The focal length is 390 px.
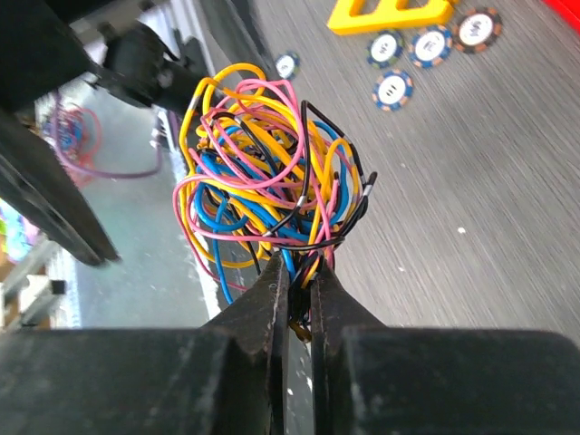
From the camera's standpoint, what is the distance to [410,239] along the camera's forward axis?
344 millimetres

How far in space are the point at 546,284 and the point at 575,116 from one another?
12.4cm

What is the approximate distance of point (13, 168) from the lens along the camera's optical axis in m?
0.12

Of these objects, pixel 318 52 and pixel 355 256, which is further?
pixel 318 52

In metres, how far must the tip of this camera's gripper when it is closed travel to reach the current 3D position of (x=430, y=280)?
0.21

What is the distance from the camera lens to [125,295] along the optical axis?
2.070ft

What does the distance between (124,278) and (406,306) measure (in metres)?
0.48

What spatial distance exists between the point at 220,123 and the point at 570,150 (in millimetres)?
271

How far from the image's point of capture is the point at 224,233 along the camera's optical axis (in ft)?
0.46

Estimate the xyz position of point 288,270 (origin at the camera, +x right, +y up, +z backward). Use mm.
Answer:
(0, -16, -122)

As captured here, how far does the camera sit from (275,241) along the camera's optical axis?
119 millimetres

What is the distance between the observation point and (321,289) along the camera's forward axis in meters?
0.10

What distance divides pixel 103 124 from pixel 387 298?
65.8cm

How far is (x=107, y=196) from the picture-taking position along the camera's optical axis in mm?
718

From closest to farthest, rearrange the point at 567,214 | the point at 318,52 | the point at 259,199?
the point at 259,199 → the point at 567,214 → the point at 318,52

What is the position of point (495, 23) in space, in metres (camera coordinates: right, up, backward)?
(0.173, 0.163, -0.319)

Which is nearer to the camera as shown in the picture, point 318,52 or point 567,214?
point 567,214

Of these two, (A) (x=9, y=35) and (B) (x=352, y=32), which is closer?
(A) (x=9, y=35)

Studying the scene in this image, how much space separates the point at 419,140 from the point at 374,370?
1.141 feet

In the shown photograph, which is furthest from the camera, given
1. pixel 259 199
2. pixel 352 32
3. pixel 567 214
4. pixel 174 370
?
pixel 352 32

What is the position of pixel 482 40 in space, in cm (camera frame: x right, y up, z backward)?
(16.4, 15.0, -32.3)

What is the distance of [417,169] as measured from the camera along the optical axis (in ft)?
1.14

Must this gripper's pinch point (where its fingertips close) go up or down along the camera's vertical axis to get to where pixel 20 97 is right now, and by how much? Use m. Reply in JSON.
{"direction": "up", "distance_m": 0.065}

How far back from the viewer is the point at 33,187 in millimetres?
127

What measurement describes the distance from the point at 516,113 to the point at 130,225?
56.8 cm

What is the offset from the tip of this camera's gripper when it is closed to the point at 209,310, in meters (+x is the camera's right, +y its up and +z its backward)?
(-0.105, -0.100, -0.349)

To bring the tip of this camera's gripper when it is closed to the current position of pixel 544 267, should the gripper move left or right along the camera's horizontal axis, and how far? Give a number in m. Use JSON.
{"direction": "right", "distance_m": 0.181}
